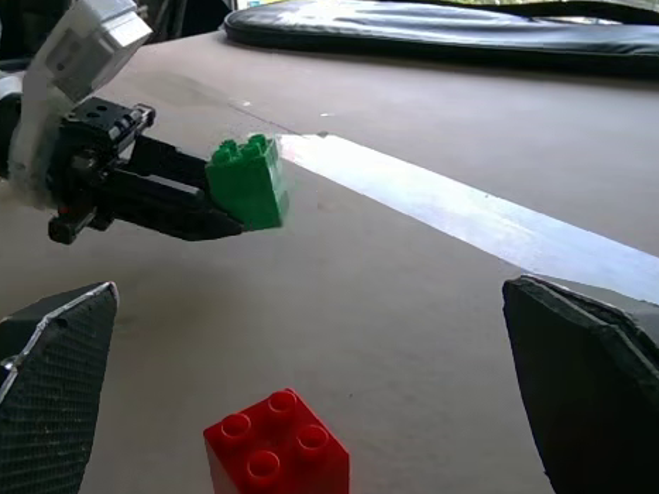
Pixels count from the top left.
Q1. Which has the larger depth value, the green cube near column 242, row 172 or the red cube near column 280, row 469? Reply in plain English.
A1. It would be the green cube.

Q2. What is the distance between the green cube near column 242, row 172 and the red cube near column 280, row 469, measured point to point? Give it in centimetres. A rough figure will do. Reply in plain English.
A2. I'd say 14 cm.

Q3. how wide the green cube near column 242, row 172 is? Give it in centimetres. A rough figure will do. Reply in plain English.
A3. 3 cm, roughly.

